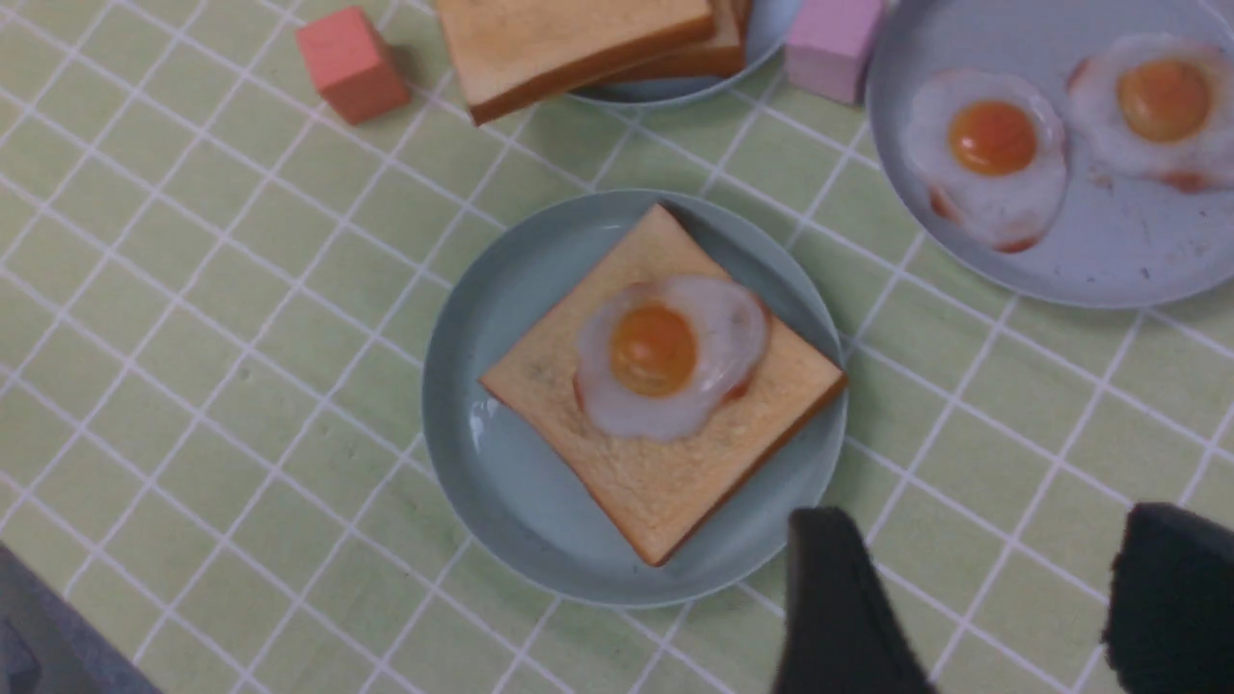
Query: Excluding the object nearer the left edge of the view, which one remains, the toast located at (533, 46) or the egg located at (983, 131)?
A) the egg B) the toast
Result: A) the egg
Query: Would pushing the egg located at (983, 131) to the left, as seen from the camera, move it toward the toast?
A) no B) yes
Result: B) yes
